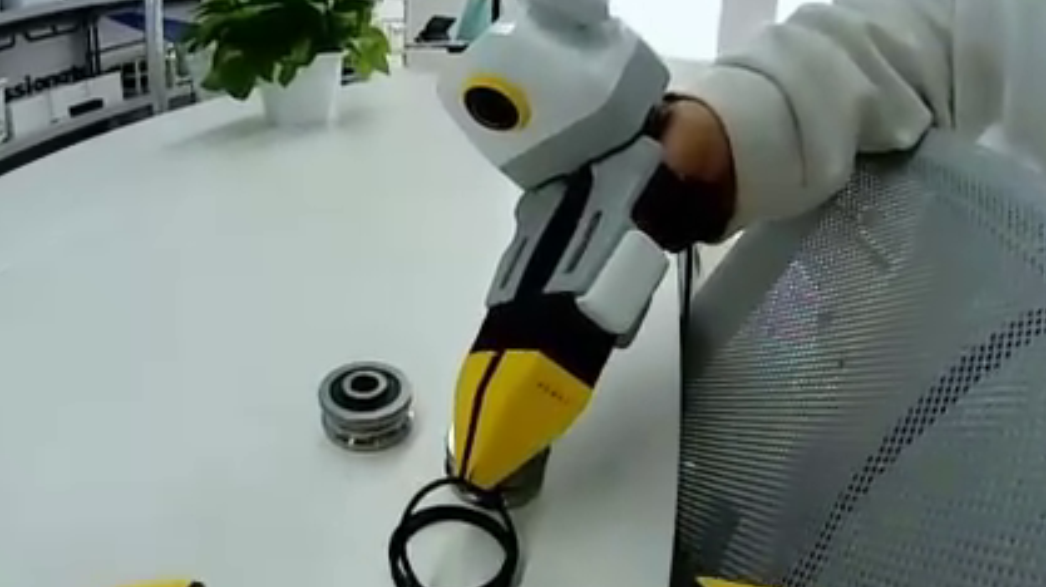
Q: For the wheel near (364,402), is its width over 100 mm? (yes/no)
A: no
